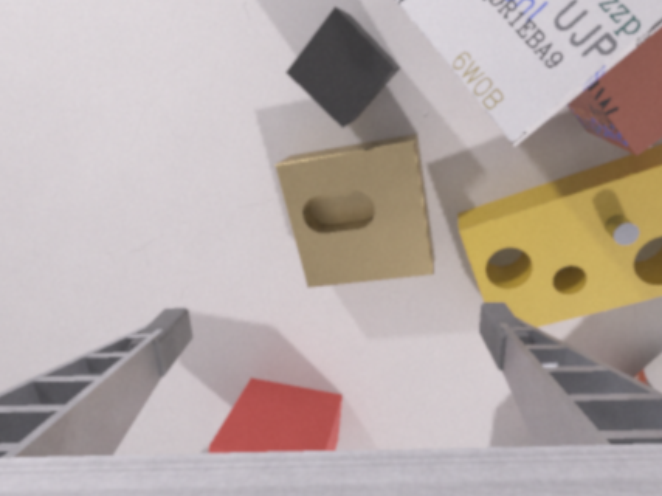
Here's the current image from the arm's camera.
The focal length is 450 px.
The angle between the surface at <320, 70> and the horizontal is 0 degrees.
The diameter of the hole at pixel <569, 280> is 17 mm.
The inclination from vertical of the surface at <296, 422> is 0 degrees.
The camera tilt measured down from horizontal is 64 degrees.
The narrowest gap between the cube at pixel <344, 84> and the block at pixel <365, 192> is 12 mm.
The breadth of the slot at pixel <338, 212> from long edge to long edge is 21 mm.
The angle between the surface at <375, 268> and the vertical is 90 degrees.
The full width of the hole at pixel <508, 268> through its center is 23 mm.
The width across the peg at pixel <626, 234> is 10 mm.
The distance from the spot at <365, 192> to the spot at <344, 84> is 52 mm.
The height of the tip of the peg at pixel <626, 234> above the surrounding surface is 13 mm.
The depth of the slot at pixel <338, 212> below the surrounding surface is 15 mm.
